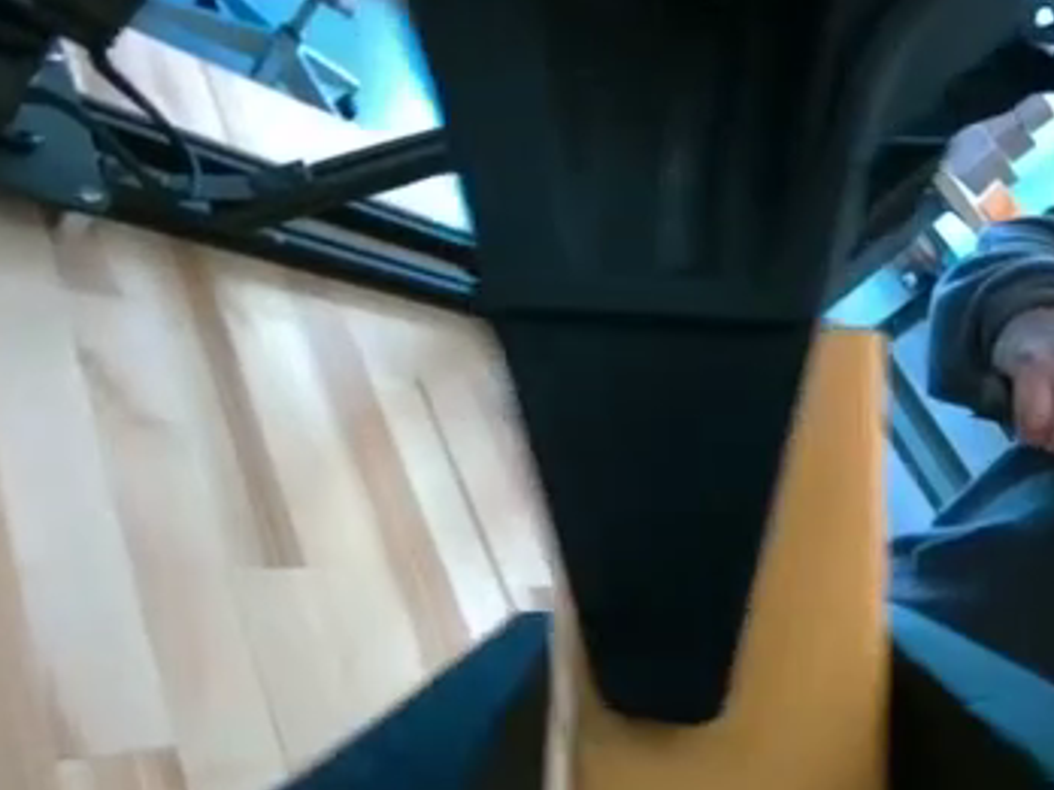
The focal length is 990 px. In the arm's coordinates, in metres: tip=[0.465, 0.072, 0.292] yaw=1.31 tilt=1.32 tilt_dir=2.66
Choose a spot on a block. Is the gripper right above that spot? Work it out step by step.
Block: at (752, 664)
Going straight down, the gripper lands at: (703, 657)
Offset right in the image ≈ -0.006 m, ignoring height (the point only appears right of the landing spot because of the viewpoint)
Offset up in the image ≈ -0.012 m
Image right, in the arm's axes = (cos(yaw), sin(yaw)) = (cos(1.31), sin(1.31)) = (0.258, 0.966)
Image up, in the arm's axes = (-sin(yaw), cos(yaw)) = (-0.966, 0.258)
Move = offset right × image right + offset up × image up = -0.006 × (0.258, 0.966) + (-0.012) × (-0.966, 0.258) = (0.010, -0.009) m
Target = tip + move = (0.465, 0.072) + (0.010, -0.009) = (0.475, 0.063) m
Length of the move = √(0.010² + (-0.009)²) = 0.013 m
Lined up (within 0.02 m)? 0.013 < 0.02, so yes
